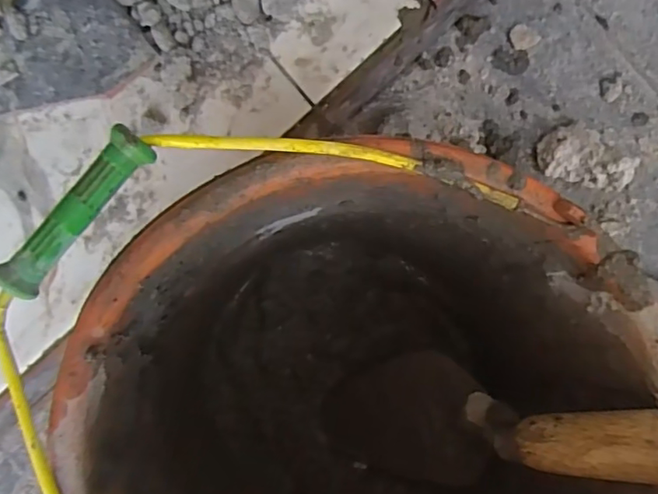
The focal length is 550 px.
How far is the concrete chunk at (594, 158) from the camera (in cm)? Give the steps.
Edge pixels: (536, 144), (638, 167)
True span ≈ 7.7 cm
Apparent span = √((638 - 536)² + (167 - 144)²) = 105 px
Depth = focal length × true span / apparent span = 550 × 7.7 / 105 = 40.3 cm
